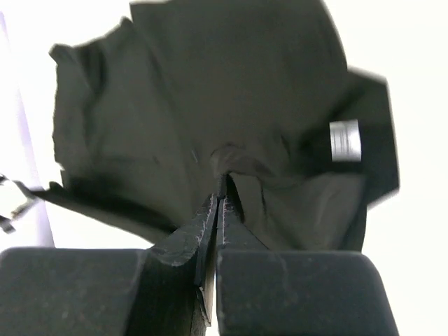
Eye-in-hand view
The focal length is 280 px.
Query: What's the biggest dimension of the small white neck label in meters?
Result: 0.05 meters
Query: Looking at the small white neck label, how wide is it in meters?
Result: 0.03 meters
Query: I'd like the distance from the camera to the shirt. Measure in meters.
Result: 0.46 meters
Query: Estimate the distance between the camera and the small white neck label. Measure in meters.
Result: 0.33 meters
